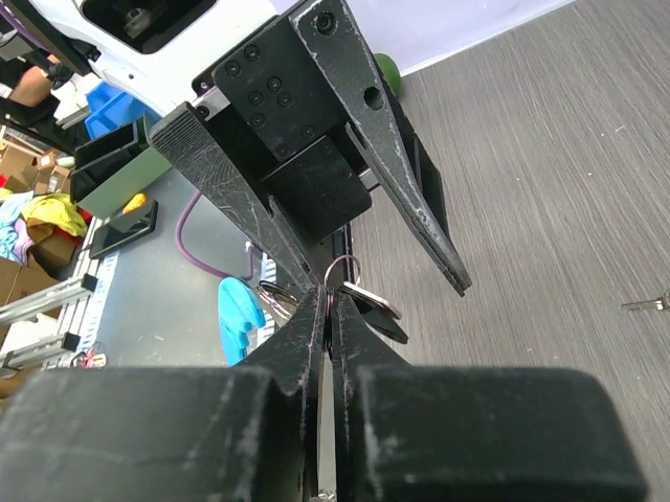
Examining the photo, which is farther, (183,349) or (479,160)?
(183,349)

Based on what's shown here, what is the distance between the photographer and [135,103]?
0.874 m

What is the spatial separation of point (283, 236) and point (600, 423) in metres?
0.146

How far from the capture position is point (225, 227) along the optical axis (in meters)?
0.674

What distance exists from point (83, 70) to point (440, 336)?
1.539 ft

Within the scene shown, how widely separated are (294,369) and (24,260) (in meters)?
2.738

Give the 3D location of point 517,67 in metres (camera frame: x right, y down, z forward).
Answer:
(0.249, -0.252, 0.559)

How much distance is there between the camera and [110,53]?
0.404 metres

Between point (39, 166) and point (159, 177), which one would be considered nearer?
point (159, 177)

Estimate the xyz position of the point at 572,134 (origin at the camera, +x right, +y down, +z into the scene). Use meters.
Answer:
(0.275, -0.136, 0.474)

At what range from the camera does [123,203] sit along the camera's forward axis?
82.7cm

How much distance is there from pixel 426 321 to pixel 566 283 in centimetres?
14.3

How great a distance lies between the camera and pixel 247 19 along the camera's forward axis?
0.219 meters

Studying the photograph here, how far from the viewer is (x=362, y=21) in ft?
2.141

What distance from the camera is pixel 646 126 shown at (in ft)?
1.437

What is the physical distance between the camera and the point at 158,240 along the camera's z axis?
74.2 centimetres

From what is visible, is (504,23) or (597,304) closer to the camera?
(597,304)

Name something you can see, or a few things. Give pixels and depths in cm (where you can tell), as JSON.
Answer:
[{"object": "loose key", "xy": [644, 304], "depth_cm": 36.0}, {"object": "thin keyring", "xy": [338, 274]}]
